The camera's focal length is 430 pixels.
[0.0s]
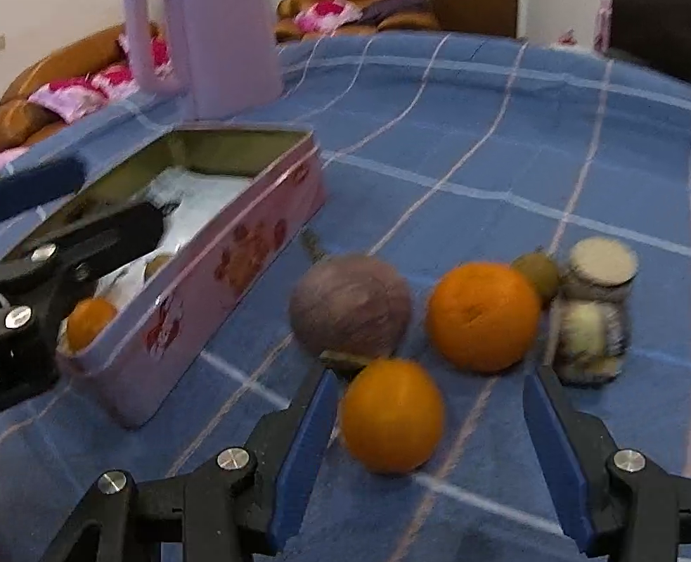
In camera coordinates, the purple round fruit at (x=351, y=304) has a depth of 0.155 metres.
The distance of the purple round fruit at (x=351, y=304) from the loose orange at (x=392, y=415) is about 0.043 metres.
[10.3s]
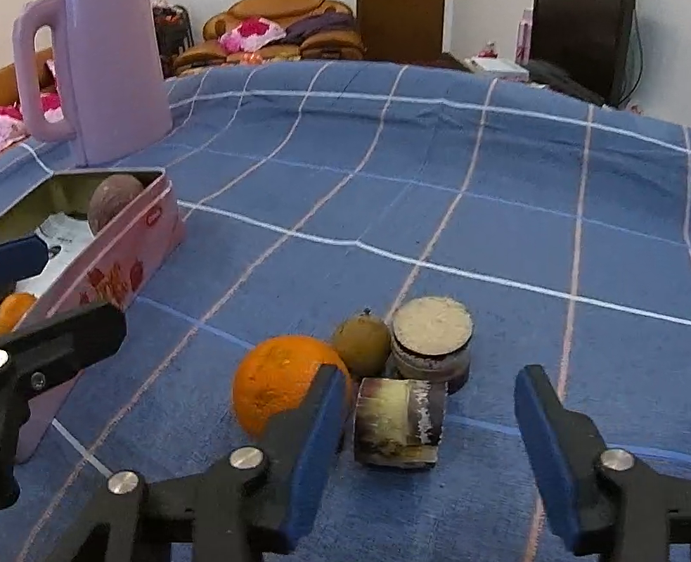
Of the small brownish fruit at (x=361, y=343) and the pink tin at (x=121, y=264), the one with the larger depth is the pink tin.
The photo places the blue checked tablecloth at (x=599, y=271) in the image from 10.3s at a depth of 0.227 metres.
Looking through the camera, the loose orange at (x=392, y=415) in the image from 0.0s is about 0.133 metres away.
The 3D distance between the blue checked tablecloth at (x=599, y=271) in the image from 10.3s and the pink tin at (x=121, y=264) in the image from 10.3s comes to 0.284 metres.
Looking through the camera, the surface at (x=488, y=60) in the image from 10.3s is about 1.990 metres away.
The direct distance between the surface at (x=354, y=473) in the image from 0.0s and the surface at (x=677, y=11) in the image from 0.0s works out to 1.783 metres.
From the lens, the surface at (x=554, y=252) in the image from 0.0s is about 0.218 metres away.
